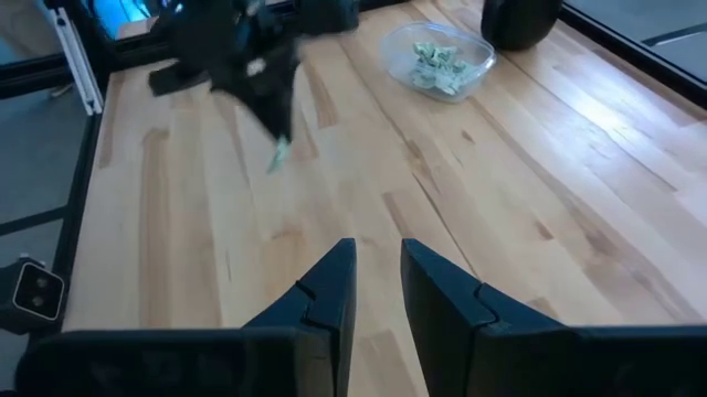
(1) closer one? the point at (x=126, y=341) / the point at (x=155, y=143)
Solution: the point at (x=126, y=341)
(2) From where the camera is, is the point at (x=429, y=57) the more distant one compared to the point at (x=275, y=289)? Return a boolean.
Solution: true
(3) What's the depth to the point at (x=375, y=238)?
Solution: 35.0 cm
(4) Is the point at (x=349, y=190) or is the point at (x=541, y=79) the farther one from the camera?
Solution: the point at (x=541, y=79)
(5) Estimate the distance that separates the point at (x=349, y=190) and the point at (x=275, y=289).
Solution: 13.1 cm
